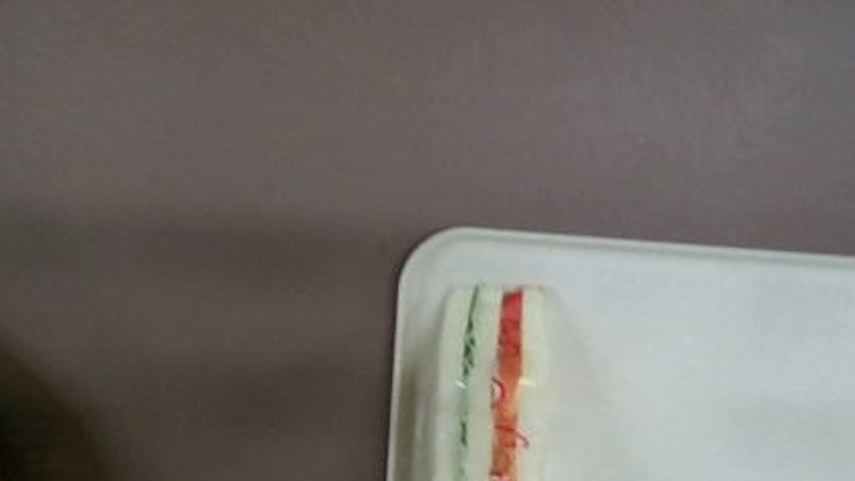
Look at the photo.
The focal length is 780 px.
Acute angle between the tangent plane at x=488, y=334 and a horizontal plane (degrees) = 44
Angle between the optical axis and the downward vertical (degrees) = 7
